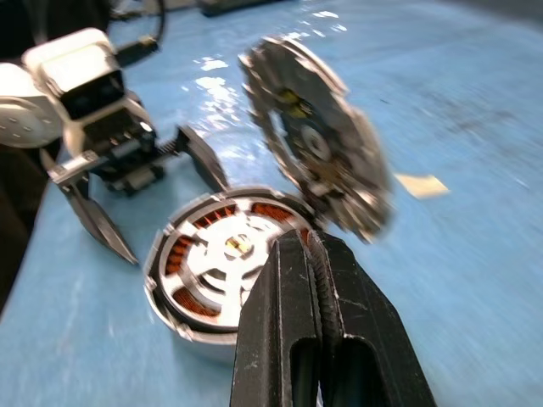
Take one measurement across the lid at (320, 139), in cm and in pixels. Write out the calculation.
True size: about 8.8 cm
Opposite edges: (258, 45), (380, 229)
Apparent size = sqrt((380 - 258)^2 + (229 - 45)^2) = 221 px
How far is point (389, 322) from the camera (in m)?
0.07
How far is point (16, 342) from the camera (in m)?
0.19
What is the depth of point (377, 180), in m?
0.12
